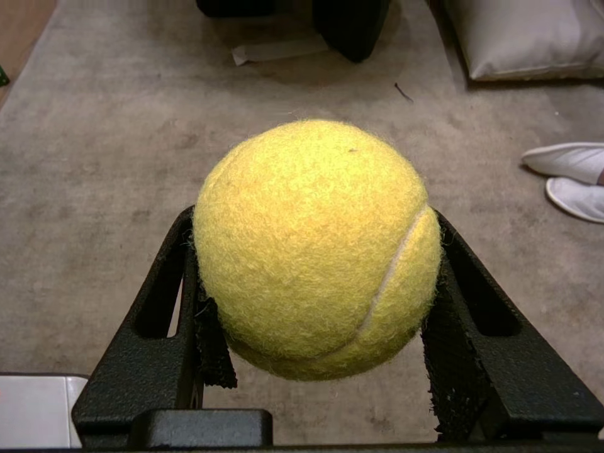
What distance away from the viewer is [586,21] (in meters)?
1.052

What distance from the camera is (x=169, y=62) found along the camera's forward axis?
1100 millimetres

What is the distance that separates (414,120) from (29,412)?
0.943 metres

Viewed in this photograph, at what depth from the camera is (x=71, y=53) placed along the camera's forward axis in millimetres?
1105

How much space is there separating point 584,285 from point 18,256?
1.081 m

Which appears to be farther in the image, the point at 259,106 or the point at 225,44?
the point at 225,44

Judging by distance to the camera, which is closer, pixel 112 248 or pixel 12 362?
pixel 12 362

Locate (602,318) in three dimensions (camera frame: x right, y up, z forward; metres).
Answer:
(0.534, -0.164, 0.776)

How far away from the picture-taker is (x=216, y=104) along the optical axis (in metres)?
1.016

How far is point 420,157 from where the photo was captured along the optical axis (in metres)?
0.952

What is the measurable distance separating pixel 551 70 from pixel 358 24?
49.3 centimetres

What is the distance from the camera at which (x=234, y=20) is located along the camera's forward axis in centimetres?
122.3

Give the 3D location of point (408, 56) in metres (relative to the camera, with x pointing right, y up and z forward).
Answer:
(0.286, 0.467, 1.155)

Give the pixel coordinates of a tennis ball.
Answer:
(315,248)

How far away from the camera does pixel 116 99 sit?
1.010m

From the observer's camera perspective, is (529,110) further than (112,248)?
Yes

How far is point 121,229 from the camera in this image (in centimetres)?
79.9

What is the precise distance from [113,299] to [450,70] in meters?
1.007
